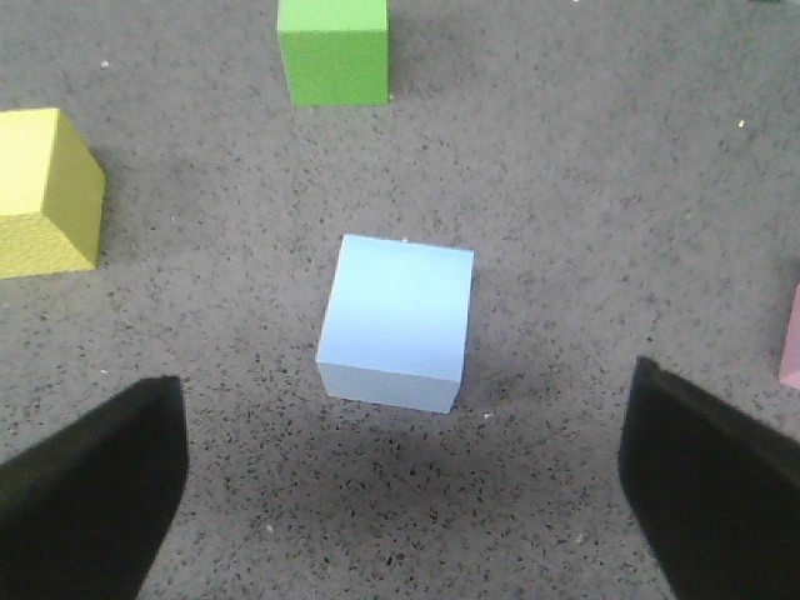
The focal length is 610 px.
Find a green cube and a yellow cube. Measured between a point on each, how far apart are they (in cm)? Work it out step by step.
Green cube: pixel (331, 50), depth ≈ 34.8 cm
Yellow cube: pixel (44, 188), depth ≈ 28.7 cm
Difference in the image plane ≈ 15.3 cm
Depth difference = 34.8 - 28.7 = 6.1 cm
Total distance = √(difference in the image plane² + depth difference²) = √(15.3² + 6.1²) = 16.5 cm
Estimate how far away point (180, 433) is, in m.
0.097
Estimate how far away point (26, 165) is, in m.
0.291
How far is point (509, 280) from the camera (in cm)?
33.4
